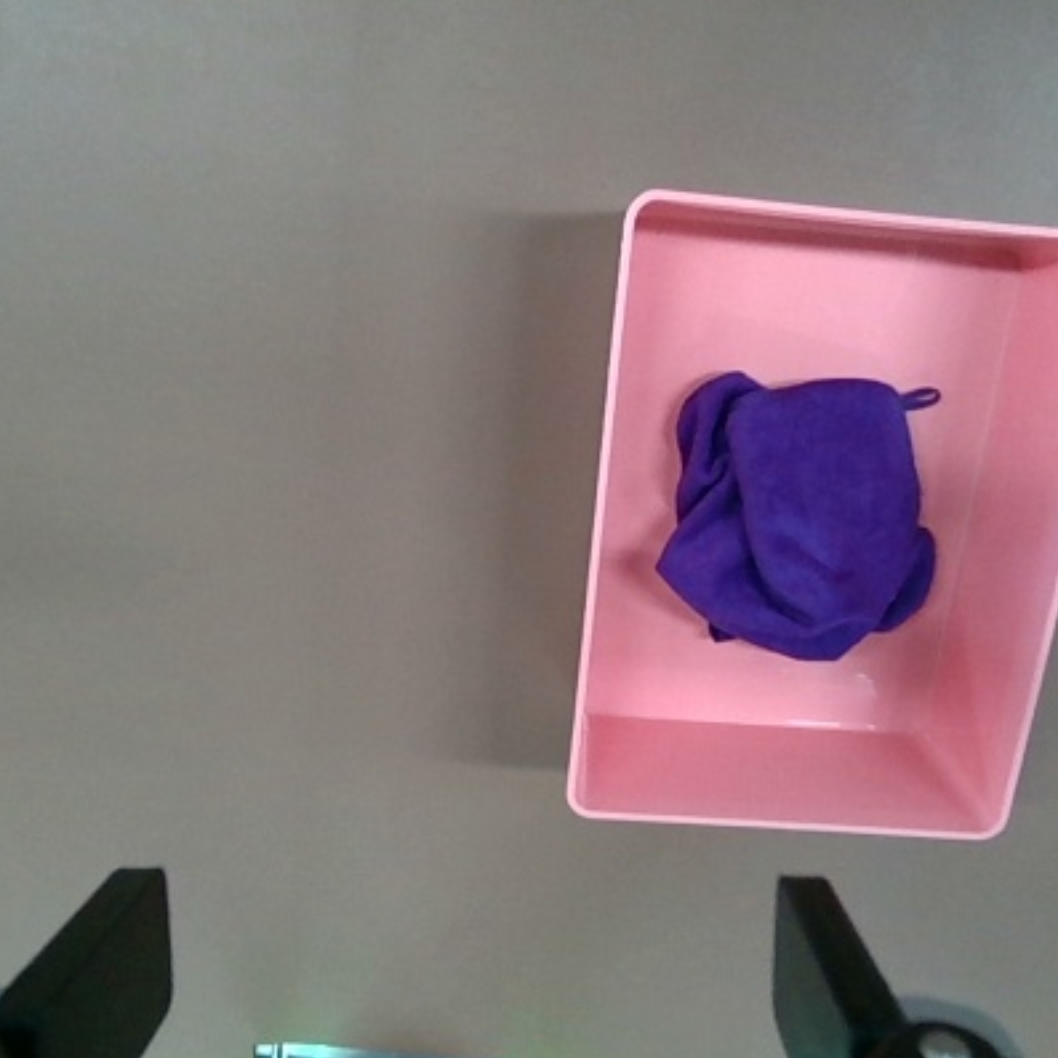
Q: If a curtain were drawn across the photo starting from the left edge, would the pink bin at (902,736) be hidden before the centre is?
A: no
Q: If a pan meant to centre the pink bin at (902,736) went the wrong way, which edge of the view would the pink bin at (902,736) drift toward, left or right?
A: right
